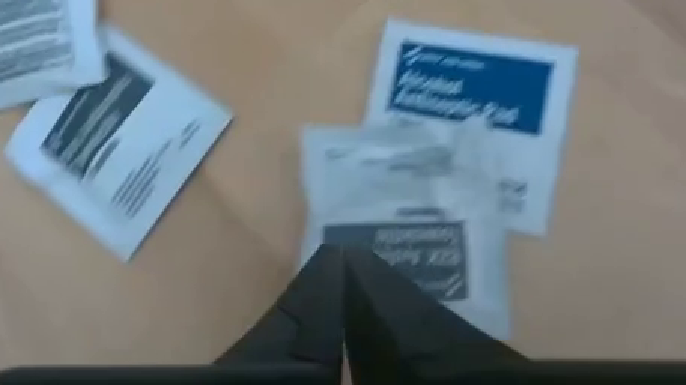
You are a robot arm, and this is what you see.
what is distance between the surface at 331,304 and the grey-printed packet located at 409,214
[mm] 59
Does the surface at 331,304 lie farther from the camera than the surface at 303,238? no
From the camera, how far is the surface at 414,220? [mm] 130
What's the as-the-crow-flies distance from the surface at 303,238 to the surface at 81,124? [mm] 76
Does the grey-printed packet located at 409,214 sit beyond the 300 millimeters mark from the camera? no
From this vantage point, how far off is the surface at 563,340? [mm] 125
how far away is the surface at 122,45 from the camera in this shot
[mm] 142
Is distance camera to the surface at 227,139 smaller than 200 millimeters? yes
